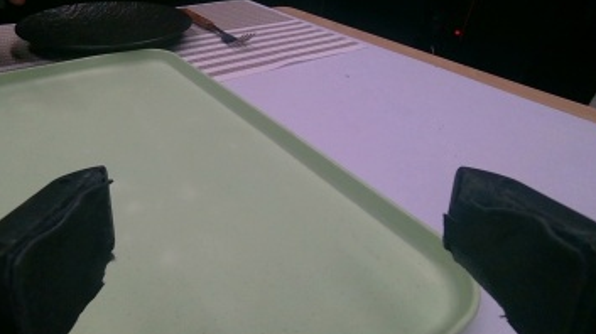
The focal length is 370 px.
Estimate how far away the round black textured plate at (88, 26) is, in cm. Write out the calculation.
Real span ≈ 20.8 cm
Edge pixels: (16, 26), (189, 26)
Span in pixels = 189 - 16 = 173 px
Distance from the camera = focal length × real span / span in pixels = 370 × 20.8 / 173 = 44.5 cm
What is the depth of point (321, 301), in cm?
16.7
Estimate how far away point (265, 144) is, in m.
0.273
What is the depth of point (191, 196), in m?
0.222
